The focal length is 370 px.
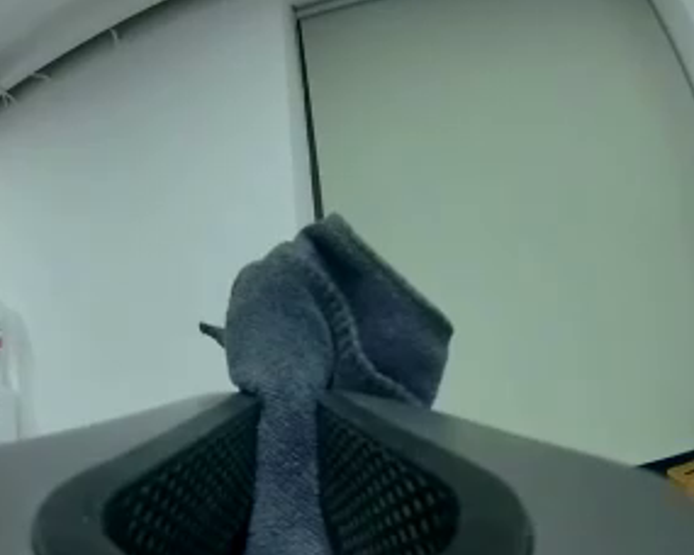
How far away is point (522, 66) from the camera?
1140mm

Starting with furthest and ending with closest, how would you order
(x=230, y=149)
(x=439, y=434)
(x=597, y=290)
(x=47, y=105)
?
(x=47, y=105)
(x=230, y=149)
(x=597, y=290)
(x=439, y=434)

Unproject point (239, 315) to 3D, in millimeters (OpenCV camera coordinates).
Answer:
(-32, 12, 107)

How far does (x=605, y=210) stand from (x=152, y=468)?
1366 millimetres

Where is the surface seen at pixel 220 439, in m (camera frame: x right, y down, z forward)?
(-0.030, 0.041, 0.084)

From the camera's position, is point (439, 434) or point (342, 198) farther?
point (342, 198)

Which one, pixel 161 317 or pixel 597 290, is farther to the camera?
pixel 161 317

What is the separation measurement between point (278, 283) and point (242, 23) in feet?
5.17

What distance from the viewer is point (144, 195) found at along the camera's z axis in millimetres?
1276

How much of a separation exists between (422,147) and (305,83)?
554 millimetres

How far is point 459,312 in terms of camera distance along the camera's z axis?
1.19 meters

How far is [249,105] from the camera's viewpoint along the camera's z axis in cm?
119.6

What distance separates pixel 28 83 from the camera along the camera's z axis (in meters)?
1.55

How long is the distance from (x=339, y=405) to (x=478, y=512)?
0.156 feet

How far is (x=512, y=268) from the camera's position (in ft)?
3.76

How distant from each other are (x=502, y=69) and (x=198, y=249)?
1280 mm

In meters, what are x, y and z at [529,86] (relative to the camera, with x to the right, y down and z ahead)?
(0.668, -0.650, 1.134)

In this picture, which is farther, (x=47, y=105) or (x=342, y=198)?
(x=47, y=105)

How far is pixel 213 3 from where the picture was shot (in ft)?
4.13

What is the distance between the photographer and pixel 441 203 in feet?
3.96

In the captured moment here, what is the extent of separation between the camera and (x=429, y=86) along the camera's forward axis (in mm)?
1219

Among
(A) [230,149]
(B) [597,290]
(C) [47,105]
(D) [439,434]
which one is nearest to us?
(D) [439,434]

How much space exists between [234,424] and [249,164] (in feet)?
3.98
